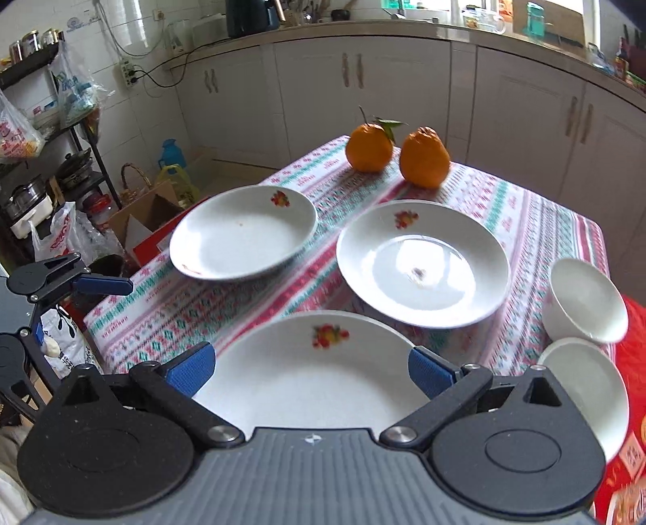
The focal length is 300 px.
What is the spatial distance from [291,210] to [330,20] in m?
1.477

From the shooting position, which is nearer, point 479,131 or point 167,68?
point 479,131

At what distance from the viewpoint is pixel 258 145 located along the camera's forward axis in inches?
59.12

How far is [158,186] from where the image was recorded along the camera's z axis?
3.386ft

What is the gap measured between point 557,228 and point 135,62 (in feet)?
6.621

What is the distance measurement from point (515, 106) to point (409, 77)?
0.386 metres

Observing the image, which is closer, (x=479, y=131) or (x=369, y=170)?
(x=369, y=170)

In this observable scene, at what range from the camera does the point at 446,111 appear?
864 millimetres

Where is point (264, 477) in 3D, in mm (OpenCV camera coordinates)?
(-8, 35, 44)

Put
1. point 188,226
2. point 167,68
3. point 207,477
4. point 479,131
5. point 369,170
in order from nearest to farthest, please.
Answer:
point 207,477 < point 188,226 < point 369,170 < point 479,131 < point 167,68

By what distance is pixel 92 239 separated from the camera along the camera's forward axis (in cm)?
96.4

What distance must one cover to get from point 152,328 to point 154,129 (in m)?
1.762

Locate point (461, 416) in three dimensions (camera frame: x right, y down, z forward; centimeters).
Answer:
(4.0, 3.7, 6.8)

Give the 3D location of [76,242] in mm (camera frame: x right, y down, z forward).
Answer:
(-953, -140, 931)

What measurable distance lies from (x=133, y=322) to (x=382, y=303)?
27.4 centimetres

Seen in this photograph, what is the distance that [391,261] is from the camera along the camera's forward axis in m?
0.327

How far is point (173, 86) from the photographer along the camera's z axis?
4.802ft

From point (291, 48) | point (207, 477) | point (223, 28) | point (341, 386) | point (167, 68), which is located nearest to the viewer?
point (207, 477)

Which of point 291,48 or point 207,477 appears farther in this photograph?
point 291,48

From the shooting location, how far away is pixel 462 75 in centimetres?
73.6

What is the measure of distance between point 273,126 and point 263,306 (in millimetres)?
1312

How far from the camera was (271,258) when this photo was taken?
34.8 cm

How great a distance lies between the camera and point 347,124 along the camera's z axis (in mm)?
1135
